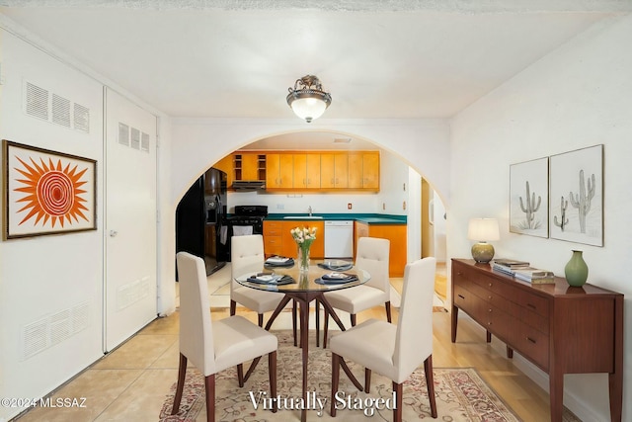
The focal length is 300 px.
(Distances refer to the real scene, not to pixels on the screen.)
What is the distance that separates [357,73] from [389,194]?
427 centimetres

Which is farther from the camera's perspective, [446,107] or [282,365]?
[446,107]

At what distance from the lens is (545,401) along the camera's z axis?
205cm

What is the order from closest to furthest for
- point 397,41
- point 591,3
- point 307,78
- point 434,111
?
point 591,3, point 397,41, point 307,78, point 434,111

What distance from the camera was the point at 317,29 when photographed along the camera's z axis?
6.14 feet

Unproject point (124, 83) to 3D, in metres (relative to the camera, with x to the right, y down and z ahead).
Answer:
(-1.74, -1.16, 2.76)

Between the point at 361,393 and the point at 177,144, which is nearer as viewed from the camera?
the point at 361,393

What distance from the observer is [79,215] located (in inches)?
94.0

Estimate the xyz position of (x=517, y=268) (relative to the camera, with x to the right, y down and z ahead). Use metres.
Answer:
(1.46, 0.41, 2.19)

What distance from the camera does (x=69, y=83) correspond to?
2.30 meters

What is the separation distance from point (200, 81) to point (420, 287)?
2.44 metres

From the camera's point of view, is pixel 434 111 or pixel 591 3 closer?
pixel 591 3

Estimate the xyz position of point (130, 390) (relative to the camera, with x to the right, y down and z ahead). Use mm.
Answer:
(-1330, 1291, 2180)

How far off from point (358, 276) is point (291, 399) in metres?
0.97

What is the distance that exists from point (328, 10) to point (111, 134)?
2.31 m

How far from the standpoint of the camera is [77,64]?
235 cm

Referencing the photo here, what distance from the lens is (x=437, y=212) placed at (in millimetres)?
6145

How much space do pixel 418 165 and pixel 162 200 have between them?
3143 millimetres

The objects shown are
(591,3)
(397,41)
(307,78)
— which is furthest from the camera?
(307,78)

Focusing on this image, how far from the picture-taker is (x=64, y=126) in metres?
2.25

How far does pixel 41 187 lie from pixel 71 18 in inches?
42.9

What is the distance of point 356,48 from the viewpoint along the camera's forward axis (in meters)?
2.11

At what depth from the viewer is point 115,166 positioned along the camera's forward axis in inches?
111
